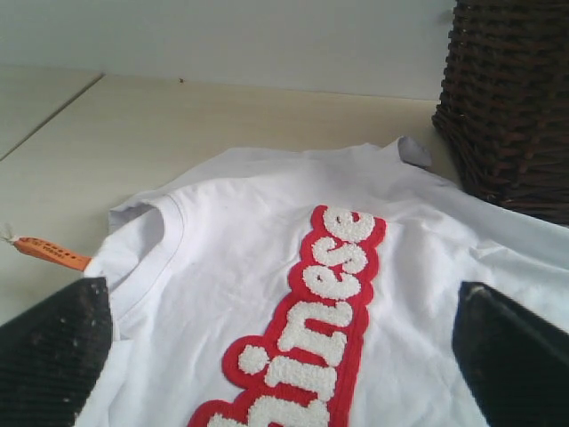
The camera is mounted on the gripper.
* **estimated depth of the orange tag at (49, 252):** 32.0 cm
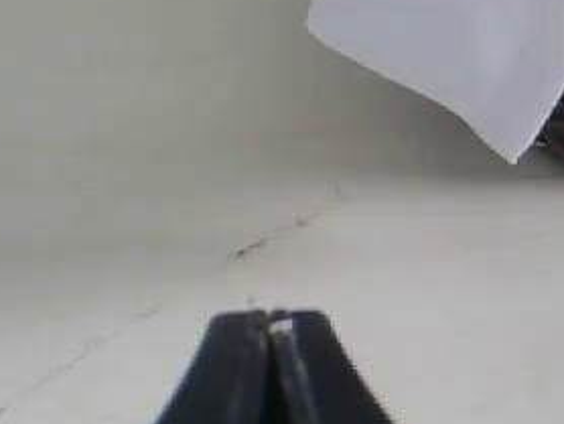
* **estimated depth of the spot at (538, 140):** 41.7 cm
